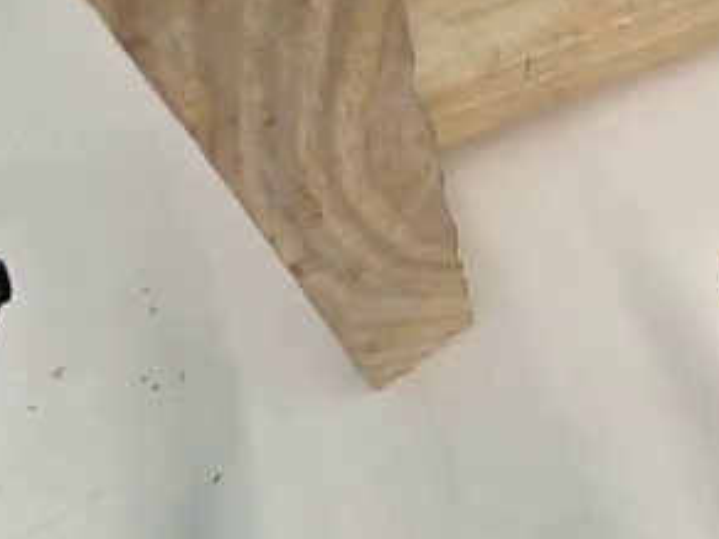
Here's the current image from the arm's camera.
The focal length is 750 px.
The z-distance from the camera to point column 550, row 444 is thirteen centimetres.
The z-distance from the camera to point column 567, row 43 is fifteen centimetres.
The z-distance from the camera to point column 176, row 439 is fourteen centimetres.
The z-distance from the camera to point column 267, row 87 is eight centimetres.
